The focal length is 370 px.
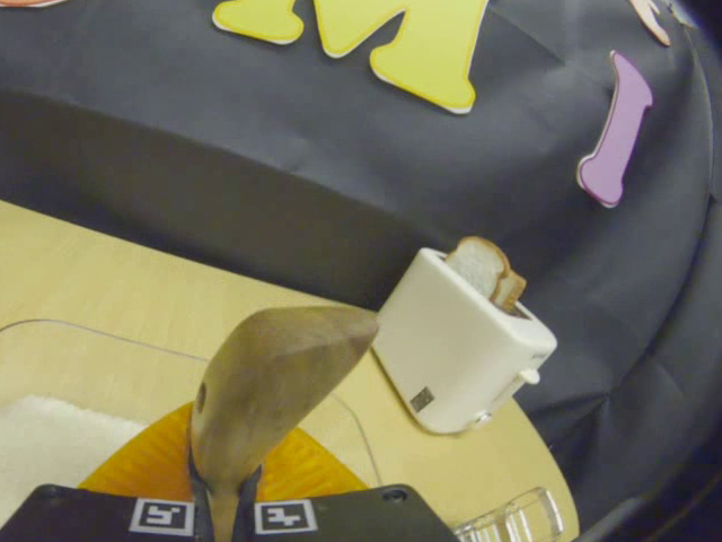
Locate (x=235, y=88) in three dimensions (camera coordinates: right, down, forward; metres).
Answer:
(-0.132, -0.255, 0.386)

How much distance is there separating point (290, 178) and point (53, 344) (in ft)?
1.127

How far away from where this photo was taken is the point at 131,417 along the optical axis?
20.0cm

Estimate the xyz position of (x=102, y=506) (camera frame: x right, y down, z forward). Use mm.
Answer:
(-49, 61, 51)

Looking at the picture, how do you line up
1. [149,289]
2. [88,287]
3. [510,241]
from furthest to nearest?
[510,241] > [149,289] > [88,287]

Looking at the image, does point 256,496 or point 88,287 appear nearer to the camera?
point 256,496

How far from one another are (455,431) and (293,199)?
0.375 m

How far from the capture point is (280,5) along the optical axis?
0.354 meters

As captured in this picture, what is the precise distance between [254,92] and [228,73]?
42mm

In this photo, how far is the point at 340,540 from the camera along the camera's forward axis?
6.0cm

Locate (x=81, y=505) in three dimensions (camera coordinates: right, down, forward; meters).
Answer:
(-0.053, 0.061, 0.048)

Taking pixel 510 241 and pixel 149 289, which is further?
pixel 510 241

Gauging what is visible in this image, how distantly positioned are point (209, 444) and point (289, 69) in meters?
0.455

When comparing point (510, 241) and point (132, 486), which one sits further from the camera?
point (510, 241)

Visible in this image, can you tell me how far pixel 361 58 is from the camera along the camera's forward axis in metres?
0.401

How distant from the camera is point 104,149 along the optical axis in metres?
0.376

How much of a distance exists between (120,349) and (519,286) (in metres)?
0.423

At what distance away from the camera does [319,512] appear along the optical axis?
69mm

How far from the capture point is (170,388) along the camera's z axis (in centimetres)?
24.9

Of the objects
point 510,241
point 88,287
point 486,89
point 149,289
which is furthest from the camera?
point 510,241

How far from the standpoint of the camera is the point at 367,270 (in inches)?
20.96

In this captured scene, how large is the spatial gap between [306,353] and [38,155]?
1.800ft

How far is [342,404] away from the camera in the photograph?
0.349 meters
